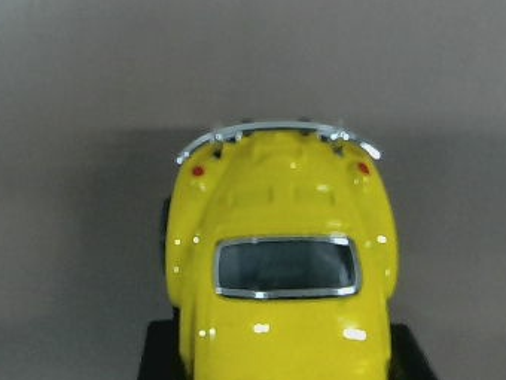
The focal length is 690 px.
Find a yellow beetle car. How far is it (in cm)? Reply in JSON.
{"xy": [280, 245], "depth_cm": 12.6}
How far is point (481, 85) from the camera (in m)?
0.170
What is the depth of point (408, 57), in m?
0.169
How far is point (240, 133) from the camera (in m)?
0.147
